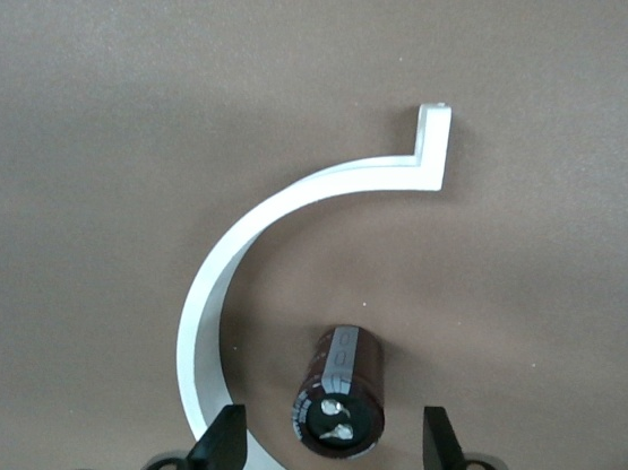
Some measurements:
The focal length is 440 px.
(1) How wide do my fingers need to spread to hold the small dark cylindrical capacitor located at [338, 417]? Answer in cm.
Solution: Around 2.7 centimeters across.
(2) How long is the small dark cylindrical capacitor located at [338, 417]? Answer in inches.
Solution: It comes to about 1.9 inches.
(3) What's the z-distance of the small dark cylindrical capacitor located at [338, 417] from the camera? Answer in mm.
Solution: Roughly 136 millimeters from the viewpoint.
